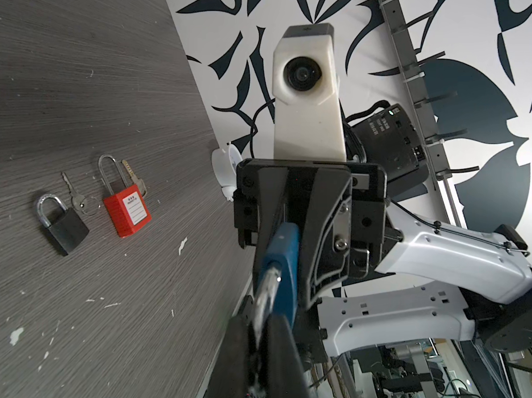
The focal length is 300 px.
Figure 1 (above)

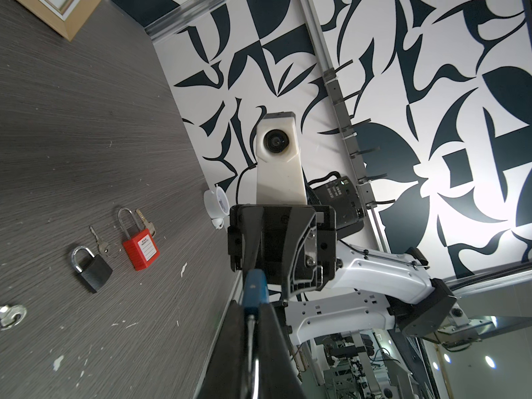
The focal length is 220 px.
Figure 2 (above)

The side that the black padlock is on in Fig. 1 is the left.
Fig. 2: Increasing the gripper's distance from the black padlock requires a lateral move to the right.
